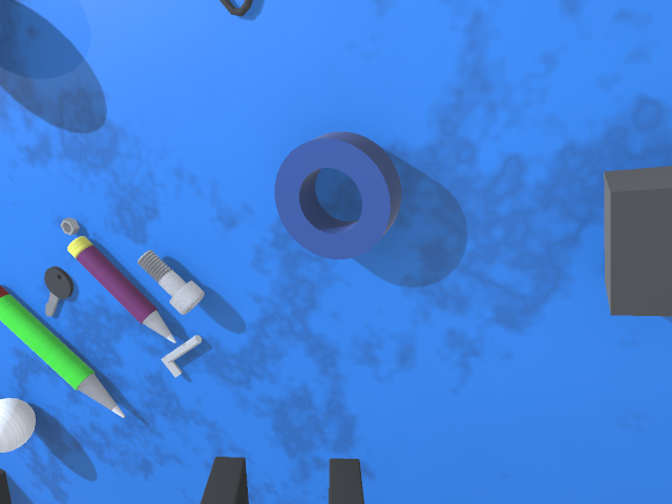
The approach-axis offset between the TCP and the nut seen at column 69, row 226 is 22.4 centimeters.
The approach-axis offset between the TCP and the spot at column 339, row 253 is 13.4 centimeters.
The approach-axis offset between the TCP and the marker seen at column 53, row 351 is 21.9 centimeters.
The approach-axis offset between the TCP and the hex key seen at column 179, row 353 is 18.7 centimeters.
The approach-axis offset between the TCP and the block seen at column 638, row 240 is 7.9 centimeters.
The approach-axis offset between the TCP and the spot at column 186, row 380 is 19.1 centimeters.
